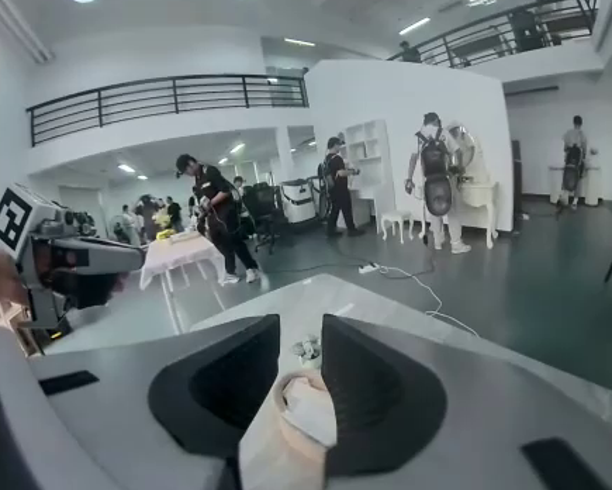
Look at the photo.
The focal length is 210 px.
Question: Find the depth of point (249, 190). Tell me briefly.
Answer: About 3.52 metres.

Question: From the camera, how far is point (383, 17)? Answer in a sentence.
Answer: Point (383, 17) sits about 4.06 metres away.

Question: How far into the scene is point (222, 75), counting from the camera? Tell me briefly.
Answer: Around 3.26 metres.

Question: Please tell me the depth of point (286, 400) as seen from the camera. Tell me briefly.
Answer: Maybe 0.40 metres.

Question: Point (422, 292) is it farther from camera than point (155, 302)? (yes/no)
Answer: No.

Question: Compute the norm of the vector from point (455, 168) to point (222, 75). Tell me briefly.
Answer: Straight line: 4.47 metres.

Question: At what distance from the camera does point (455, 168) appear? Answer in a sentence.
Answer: I'd say 2.07 metres.

